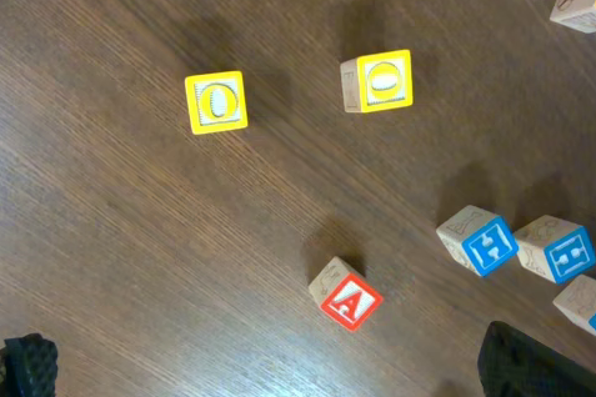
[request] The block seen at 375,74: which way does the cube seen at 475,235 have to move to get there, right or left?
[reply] Left.
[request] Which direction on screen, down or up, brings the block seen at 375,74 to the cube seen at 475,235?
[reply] Down.
